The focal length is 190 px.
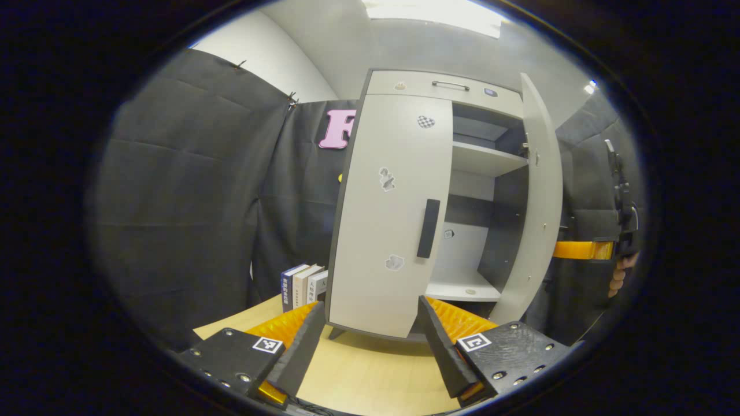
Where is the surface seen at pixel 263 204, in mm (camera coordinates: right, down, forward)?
(-661, -43, 1024)

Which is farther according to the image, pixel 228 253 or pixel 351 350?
pixel 228 253

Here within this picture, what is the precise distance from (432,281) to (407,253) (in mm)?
241

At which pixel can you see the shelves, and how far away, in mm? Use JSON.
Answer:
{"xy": [483, 159], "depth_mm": 488}

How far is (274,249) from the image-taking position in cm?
102.1

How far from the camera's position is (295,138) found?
1.078 m

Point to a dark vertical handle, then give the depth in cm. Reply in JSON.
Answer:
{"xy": [428, 228], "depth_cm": 39.6}

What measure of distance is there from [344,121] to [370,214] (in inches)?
35.34

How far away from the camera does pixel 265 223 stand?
3.334ft

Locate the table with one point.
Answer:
(370,375)

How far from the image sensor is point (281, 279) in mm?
554

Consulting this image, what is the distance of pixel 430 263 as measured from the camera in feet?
1.406

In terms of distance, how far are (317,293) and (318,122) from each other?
1.108 m

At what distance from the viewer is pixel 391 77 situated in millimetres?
458

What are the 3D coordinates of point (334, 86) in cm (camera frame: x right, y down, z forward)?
(-53.0, -214.2, 216.3)

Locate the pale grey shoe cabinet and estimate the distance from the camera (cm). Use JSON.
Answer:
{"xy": [404, 84], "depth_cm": 44.7}

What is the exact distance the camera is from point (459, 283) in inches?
21.69

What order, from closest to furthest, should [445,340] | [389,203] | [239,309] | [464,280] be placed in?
1. [445,340]
2. [389,203]
3. [464,280]
4. [239,309]

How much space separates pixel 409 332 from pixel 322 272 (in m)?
0.399

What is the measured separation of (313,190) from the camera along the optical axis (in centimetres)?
103.4

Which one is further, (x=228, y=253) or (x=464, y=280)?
(x=228, y=253)
